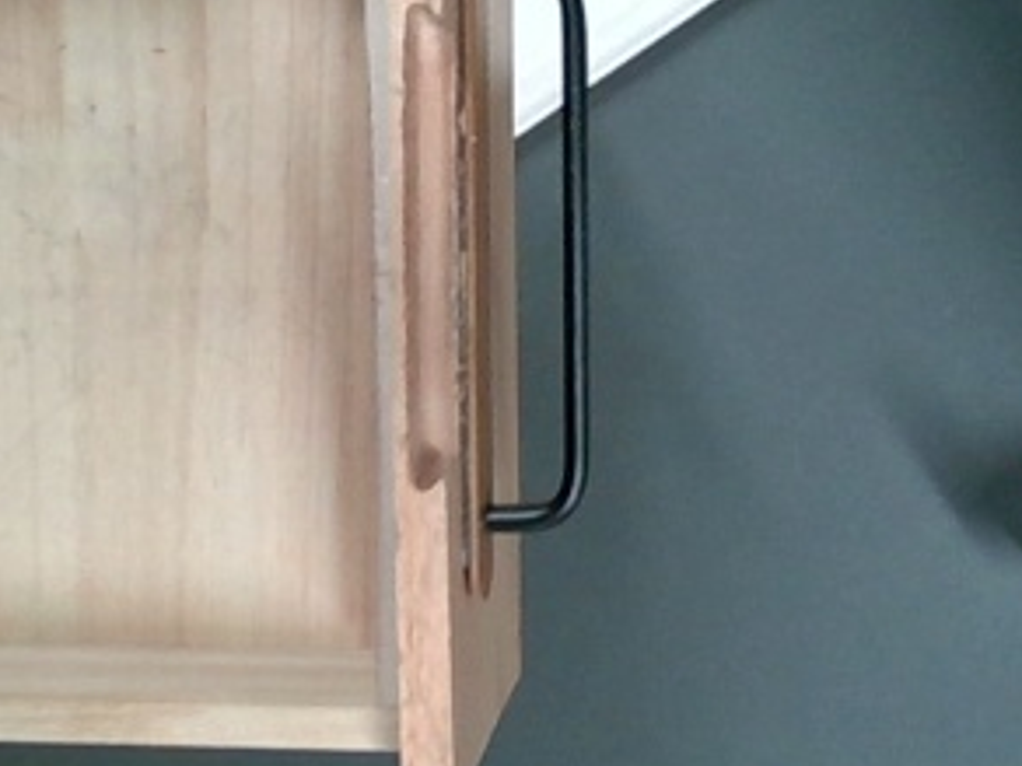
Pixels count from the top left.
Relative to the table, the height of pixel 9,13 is 21 cm.
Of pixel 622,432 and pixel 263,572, pixel 263,572 is higher.
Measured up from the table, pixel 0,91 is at 21 cm.
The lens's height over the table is 65 cm.
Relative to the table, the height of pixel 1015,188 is 0 cm.
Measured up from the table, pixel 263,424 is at 21 cm.
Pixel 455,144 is 28 cm above the table.
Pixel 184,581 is 21 cm above the table.
